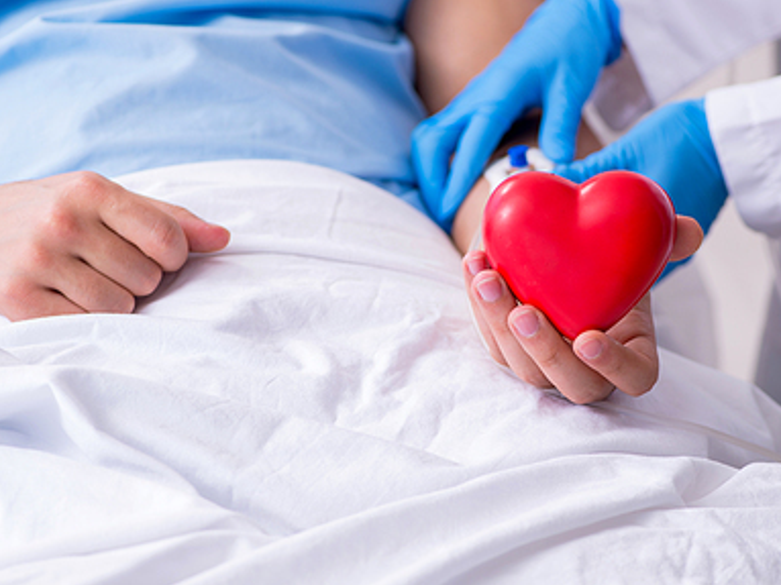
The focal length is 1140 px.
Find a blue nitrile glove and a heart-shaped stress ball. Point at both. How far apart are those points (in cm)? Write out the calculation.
Blue nitrile glove: at (521, 88), depth ~ 73.9 cm
Heart-shaped stress ball: at (580, 243), depth ~ 48.3 cm
Offset in the image plane ~ 10.4 cm
Depth offset = 73.9 - 48.3 = 25.6 cm
Distance = sqrt(offset in the image plane**2 + depth offset**2) = sqrt(10.4**2 + 25.6**2) = 27.6 cm
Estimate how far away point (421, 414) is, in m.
0.484
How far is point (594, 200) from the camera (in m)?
0.482
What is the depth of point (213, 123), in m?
0.626
